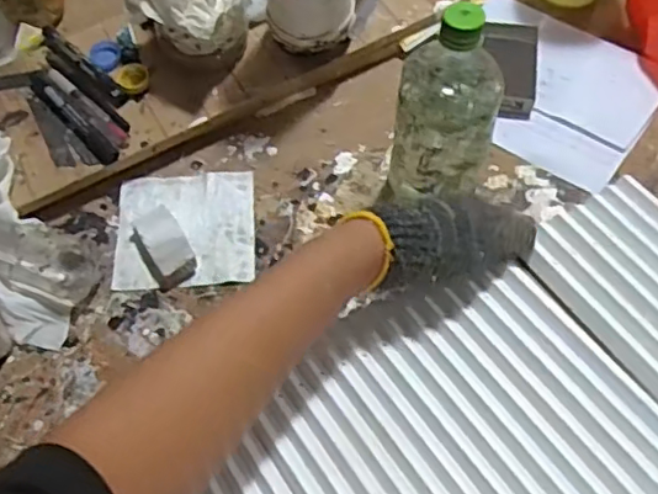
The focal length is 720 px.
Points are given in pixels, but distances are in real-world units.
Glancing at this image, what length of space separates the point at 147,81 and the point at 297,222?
0.697ft

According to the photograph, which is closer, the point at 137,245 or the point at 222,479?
the point at 222,479

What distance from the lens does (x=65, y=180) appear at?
640 mm

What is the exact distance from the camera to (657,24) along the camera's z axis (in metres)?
0.715

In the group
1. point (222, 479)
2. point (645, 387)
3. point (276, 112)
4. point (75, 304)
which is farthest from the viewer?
point (276, 112)

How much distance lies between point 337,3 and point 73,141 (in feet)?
0.910

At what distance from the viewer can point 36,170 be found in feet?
2.106

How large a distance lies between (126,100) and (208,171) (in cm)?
10.7

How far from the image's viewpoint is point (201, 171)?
683mm

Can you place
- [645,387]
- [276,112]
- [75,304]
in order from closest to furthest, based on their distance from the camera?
[645,387], [75,304], [276,112]

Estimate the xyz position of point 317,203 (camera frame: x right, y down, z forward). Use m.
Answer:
(-0.012, -0.041, 0.666)

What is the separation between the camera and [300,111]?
28.33 inches

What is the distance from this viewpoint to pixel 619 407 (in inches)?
18.41

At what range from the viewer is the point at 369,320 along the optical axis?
488mm

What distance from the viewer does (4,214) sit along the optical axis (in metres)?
0.608

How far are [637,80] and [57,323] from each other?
597mm

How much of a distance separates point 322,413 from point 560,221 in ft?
0.728

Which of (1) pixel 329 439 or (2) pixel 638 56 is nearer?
(1) pixel 329 439

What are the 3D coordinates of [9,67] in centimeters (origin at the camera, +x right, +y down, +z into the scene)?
(-33.0, -18.6, 70.9)

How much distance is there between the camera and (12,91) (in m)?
0.686

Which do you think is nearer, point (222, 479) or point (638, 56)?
point (222, 479)

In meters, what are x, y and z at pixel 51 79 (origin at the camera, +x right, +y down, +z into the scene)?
(-0.274, -0.165, 0.680)

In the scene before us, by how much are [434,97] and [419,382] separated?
0.704 feet
